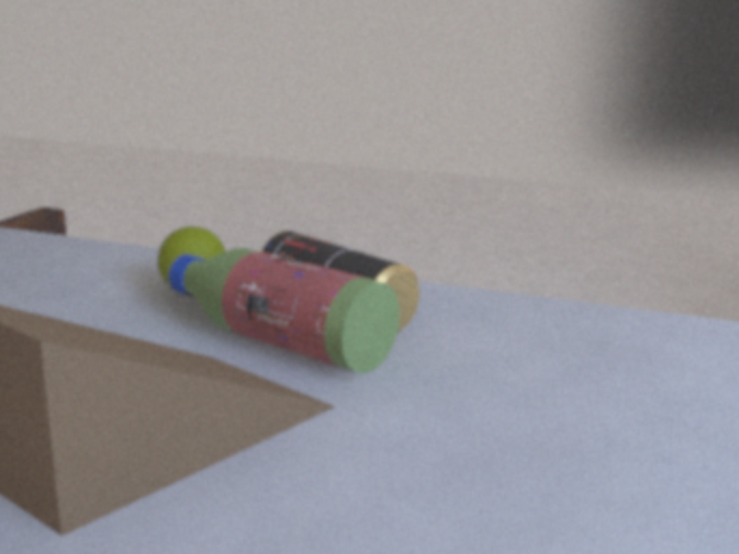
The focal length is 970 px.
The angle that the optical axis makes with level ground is 18 degrees.
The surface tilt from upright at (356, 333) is 0 degrees.
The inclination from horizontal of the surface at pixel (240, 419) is 90 degrees.
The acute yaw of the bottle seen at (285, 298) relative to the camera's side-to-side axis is 38 degrees.
